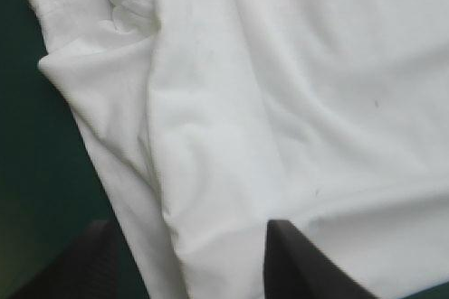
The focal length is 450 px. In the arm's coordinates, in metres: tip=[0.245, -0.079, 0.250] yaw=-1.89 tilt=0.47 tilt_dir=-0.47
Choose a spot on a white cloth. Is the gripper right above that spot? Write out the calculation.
White cloth: at (249, 81)
Spot straight below the gripper: (176, 215)
Gap right in the picture ~ 0.052 m
Gap up in the picture ~ 0.085 m
Picture right, in the arm's axes = (cos(yaw), sin(yaw)) = (cos(-1.89), sin(-1.89)) = (-0.314, -0.949)
Picture up, in the arm's axes = (-sin(yaw), cos(yaw)) = (0.949, -0.314)
Move = gap right * picture right + gap up * picture up = 0.052 * (-0.314, -0.949) + 0.085 * (0.949, -0.314) = (0.064, -0.076) m
Goal = tip + move = (0.245, -0.079) + (0.064, -0.076) = (0.309, -0.155) m
Length of the move = sqrt(0.064**2 + (-0.076)**2) = 0.099 m
Lined up (within 0.02 m)? 0.099 >= 0.02, so no
